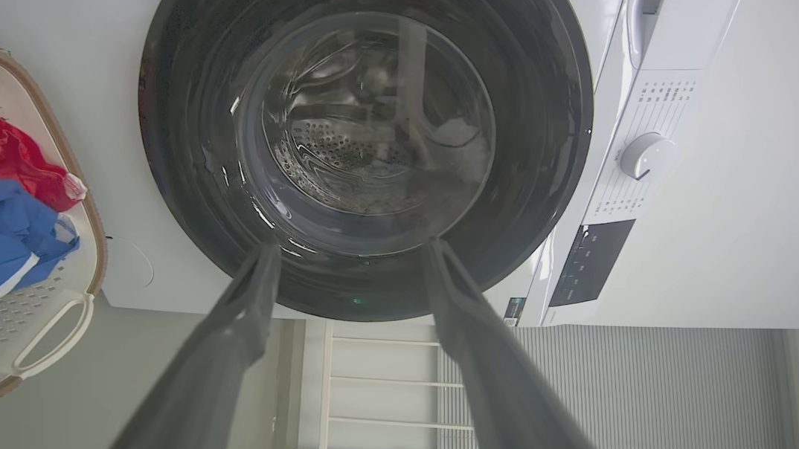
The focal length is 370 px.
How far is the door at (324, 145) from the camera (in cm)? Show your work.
True span ≈ 49.6 cm
Opposite edges: (143, 145), (588, 145)
Apparent span = 588 - 143 = 445 px
Depth = focal length * true span / apparent span = 370 * 49.6 / 445 = 41.2 cm
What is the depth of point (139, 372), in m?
0.77
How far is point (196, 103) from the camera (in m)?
0.40
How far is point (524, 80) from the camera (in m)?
0.37
